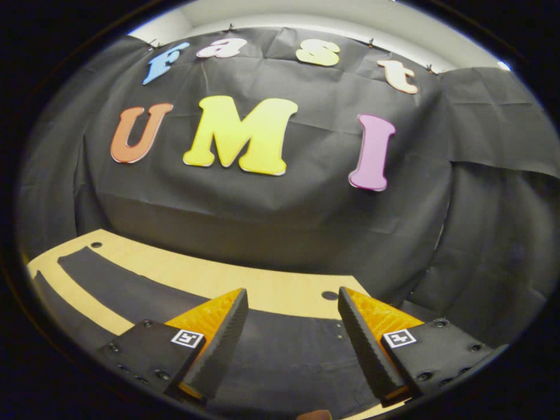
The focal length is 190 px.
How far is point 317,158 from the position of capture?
618 millimetres

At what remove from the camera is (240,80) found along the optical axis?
0.559 metres

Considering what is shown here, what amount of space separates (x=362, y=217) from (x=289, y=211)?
28.5cm

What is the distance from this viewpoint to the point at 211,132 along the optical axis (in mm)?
590

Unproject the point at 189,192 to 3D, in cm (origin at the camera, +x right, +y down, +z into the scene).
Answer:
(-32.9, -7.2, 62.4)

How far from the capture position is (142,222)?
0.626 meters

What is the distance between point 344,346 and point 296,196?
0.519 m

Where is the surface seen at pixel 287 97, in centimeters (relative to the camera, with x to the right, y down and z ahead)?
(2.1, -48.0, 58.4)

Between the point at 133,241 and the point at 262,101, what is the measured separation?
855mm

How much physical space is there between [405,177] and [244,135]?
0.660 meters

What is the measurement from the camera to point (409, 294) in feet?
2.381

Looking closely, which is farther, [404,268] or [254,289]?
[404,268]

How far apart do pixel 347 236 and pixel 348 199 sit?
163mm

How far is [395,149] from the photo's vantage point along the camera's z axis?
24.48 inches

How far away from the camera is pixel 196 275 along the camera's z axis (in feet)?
1.782

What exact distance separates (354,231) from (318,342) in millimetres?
491

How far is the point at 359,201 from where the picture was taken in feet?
2.138

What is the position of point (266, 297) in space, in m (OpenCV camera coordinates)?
(-0.041, 0.279, 0.478)

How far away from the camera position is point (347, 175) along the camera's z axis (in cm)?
62.8
